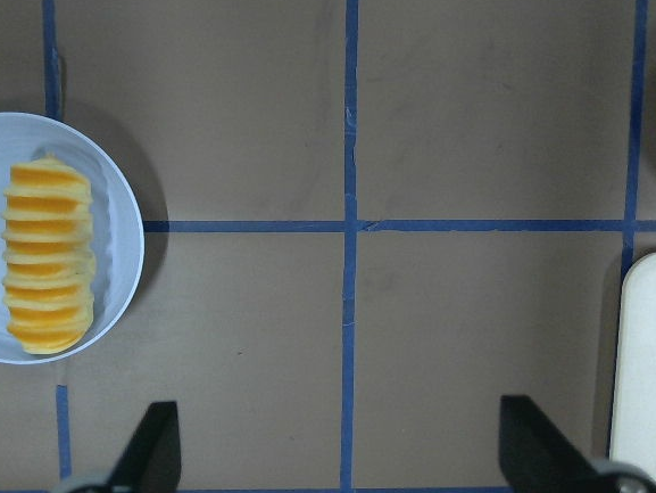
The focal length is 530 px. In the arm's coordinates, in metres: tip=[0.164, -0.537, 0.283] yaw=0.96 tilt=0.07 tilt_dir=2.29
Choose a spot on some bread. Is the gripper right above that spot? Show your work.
Bread: pixel (48, 257)
Where the gripper would land: (306, 274)
Offset right in the image ≈ -0.195 m
Offset up in the image ≈ 0.024 m
Image right, in the arm's axes = (cos(yaw), sin(yaw)) = (cos(0.96), sin(0.96)) = (0.574, 0.819)
Image up, in the arm's axes = (-sin(yaw), cos(yaw)) = (-0.819, 0.574)
Move = offset right * image right + offset up * image up = -0.195 * (0.574, 0.819) + 0.024 * (-0.819, 0.574) = (-0.132, -0.146) m
New position = tip + move = (0.164, -0.537) + (-0.132, -0.146) = (0.032, -0.683) m
Length of the move = sqrt((-0.132)^2 + (-0.146)^2) = 0.197 m
Lined up (within 0.02 m)? 0.197 >= 0.02, so no
